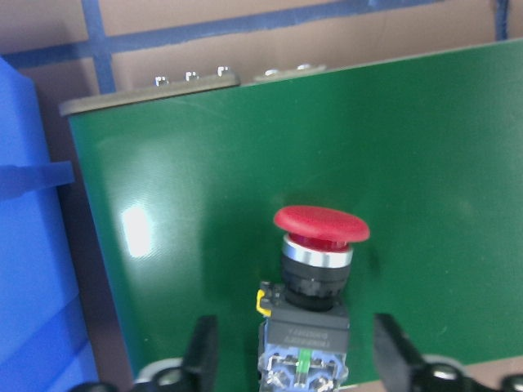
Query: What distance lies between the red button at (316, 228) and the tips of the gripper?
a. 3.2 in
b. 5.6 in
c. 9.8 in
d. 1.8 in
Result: d
